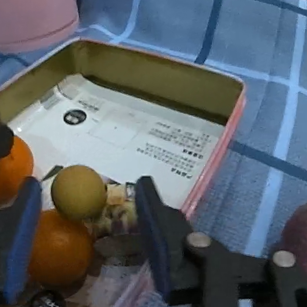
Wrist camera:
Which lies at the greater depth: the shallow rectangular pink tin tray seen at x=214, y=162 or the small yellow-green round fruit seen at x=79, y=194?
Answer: the shallow rectangular pink tin tray
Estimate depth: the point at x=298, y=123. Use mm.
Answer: about 229 millimetres
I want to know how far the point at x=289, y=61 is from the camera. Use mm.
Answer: about 280 millimetres
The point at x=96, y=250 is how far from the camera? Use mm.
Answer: about 138 millimetres
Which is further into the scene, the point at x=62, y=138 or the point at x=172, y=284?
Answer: the point at x=62, y=138
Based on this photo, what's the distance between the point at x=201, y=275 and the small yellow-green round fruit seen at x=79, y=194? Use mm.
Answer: about 60 millimetres
